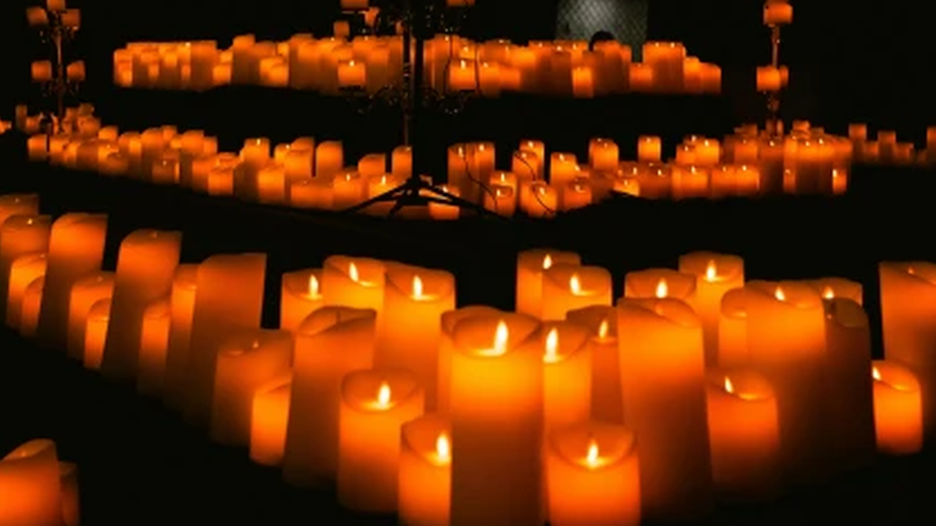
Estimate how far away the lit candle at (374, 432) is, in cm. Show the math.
Opposite edges: (383, 368), (375, 513)
Real span ≈ 12.5 cm
Span in pixels = √((383 - 375)² + (513 - 368)²) = 145 px
Focal length ≈ 1180 px
Distance = focal length · real span / span in pixels = 1180 · 12.5 / 145 = 101.7 cm
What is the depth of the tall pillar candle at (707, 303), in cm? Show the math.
Opposite edges: (682, 254), (716, 363)
Real span ≈ 12.8 cm
Span in pixels = √((716 - 682)² + (363 - 254)²) = 114 px
Distance = focal length · real span / span in pixels = 1180 · 12.8 / 114 = 132.5 cm
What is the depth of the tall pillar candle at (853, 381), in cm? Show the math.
Opposite edges: (847, 297), (853, 466)
Real span ≈ 15.6 cm
Span in pixels = √((853 - 847)² + (466 - 297)²) = 169 px
Distance = focal length · real span / span in pixels = 1180 · 15.6 / 169 = 108.9 cm
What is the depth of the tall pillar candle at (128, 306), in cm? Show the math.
Opposite edges: (151, 228), (129, 380)
Real span ≈ 19.2 cm
Span in pixels = √((151 - 129)² + (380 - 228)²) = 154 px
Distance = focal length · real span / span in pixels = 1180 · 19.2 / 154 = 147.1 cm
